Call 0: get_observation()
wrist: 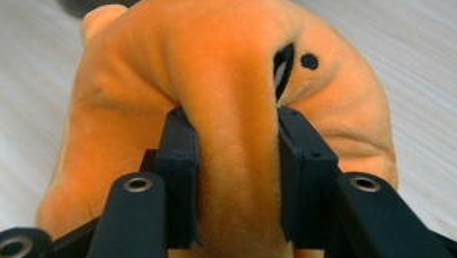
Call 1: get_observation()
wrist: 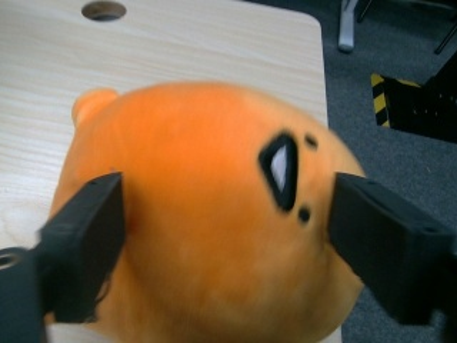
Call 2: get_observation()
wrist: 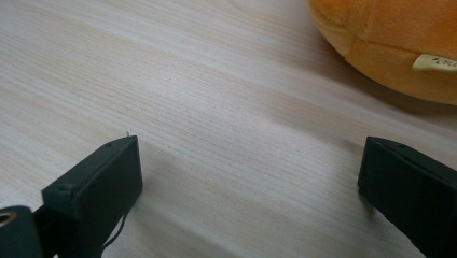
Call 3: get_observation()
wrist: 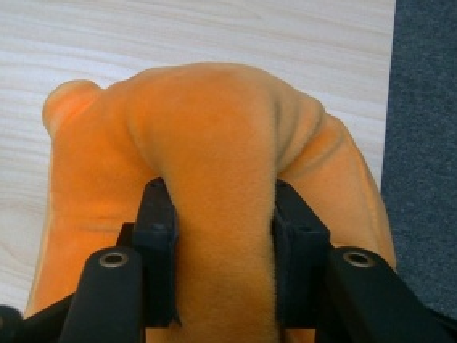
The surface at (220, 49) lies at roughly 9 inches from the camera.
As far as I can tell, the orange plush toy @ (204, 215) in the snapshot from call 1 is 3 inches from the camera.
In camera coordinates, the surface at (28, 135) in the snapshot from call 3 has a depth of 8 inches.
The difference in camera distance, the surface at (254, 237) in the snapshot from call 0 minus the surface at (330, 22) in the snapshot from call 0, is -9 inches.
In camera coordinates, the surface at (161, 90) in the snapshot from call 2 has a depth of 5 inches.
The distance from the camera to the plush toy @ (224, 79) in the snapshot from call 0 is 3 inches.
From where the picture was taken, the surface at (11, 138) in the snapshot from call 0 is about 7 inches away.
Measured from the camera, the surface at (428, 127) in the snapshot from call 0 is 11 inches away.
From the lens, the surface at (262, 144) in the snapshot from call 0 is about 3 inches away.
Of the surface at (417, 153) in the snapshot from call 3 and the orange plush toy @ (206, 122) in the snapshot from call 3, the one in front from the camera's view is the orange plush toy @ (206, 122) in the snapshot from call 3.
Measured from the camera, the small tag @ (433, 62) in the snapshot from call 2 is 3 inches away.
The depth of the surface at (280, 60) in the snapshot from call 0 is 4 inches.
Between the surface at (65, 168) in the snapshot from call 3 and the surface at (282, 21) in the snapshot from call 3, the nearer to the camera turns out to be the surface at (65, 168) in the snapshot from call 3.
